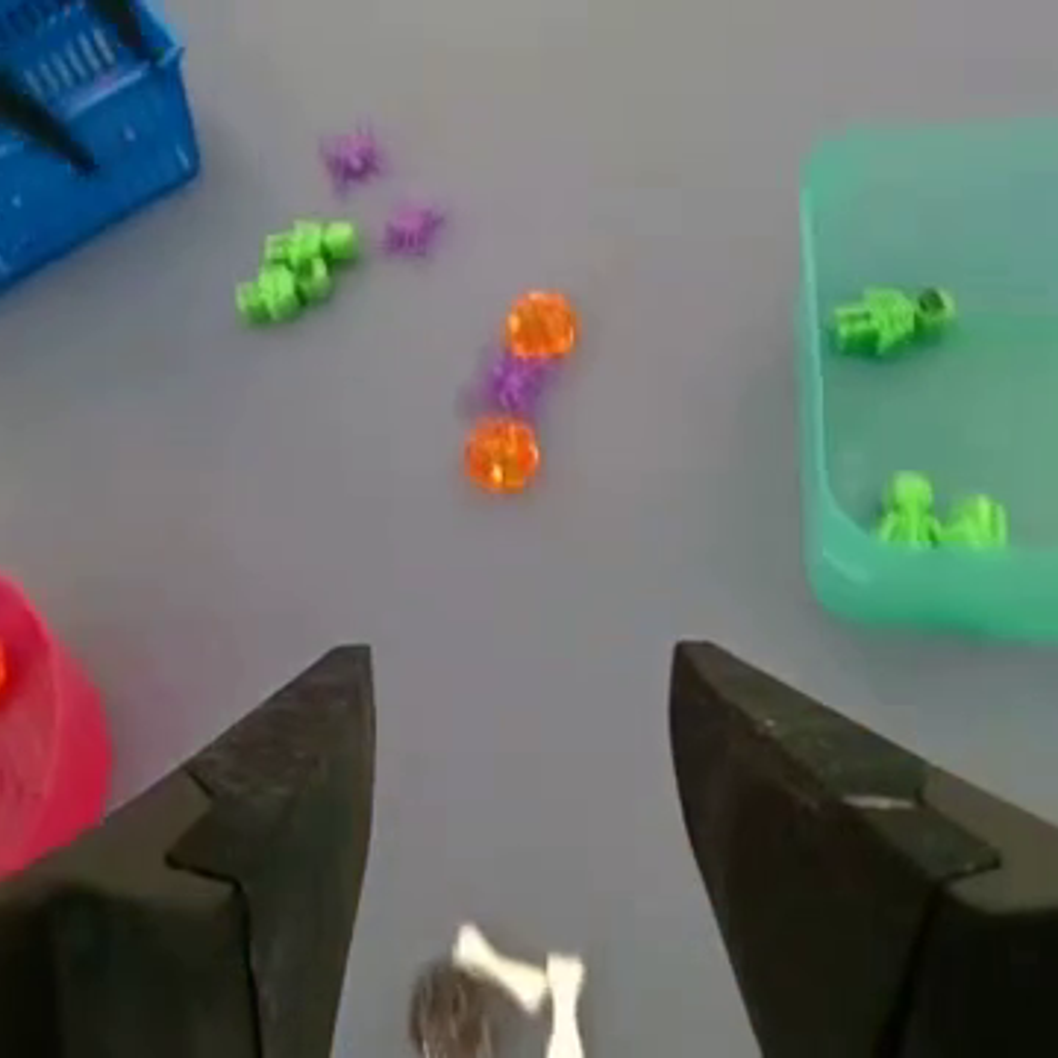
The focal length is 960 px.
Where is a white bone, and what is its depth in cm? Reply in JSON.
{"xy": [515, 974], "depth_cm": 23.5}
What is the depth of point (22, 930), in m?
0.04
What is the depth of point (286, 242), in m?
0.35
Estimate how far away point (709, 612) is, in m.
0.27
